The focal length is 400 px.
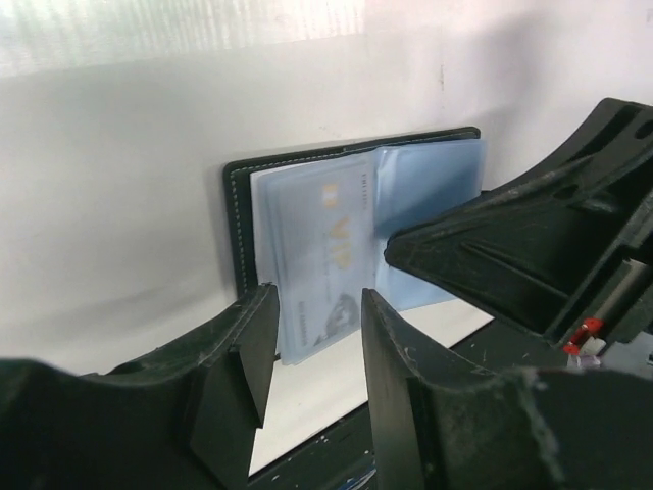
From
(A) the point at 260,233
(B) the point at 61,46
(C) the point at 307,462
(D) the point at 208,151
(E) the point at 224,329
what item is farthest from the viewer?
(C) the point at 307,462

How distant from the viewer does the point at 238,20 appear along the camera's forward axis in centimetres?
14.6

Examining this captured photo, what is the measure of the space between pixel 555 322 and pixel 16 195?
0.211 meters

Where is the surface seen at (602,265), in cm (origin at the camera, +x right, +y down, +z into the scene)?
(11.0, 0.7, 16.0)

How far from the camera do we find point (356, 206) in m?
0.197

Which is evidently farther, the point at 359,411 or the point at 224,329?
the point at 359,411

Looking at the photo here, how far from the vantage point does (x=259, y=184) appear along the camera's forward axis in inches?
6.70

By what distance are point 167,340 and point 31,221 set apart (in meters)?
0.070

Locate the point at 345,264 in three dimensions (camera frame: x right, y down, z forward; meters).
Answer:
(0.007, 0.008, 0.204)

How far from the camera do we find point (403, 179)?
21.0 centimetres

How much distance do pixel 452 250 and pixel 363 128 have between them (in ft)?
0.236

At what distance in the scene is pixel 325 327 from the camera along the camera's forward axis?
21.1 cm

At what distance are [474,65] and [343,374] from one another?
0.194 metres

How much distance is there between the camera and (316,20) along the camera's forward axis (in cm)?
16.3

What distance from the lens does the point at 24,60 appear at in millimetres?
117

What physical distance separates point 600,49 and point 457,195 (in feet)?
0.558

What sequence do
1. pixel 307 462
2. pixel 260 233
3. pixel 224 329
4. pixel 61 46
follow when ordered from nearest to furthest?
pixel 224 329, pixel 61 46, pixel 260 233, pixel 307 462

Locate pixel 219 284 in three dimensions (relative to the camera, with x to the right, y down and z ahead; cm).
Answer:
(-4.9, 1.6, 17.7)

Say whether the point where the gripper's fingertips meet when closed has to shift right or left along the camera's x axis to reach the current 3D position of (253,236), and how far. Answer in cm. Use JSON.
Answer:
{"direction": "left", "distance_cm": 3.0}

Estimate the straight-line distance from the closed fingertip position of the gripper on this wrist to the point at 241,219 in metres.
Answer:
0.049

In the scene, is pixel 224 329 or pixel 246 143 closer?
pixel 224 329

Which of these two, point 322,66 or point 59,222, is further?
point 322,66

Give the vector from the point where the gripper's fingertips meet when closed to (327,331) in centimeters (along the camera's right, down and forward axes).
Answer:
(0.2, 2.7, 6.2)

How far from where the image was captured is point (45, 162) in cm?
12.8

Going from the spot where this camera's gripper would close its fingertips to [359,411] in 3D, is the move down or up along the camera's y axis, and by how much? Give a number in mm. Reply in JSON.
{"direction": "down", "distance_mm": 93}

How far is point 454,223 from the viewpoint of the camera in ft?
0.595
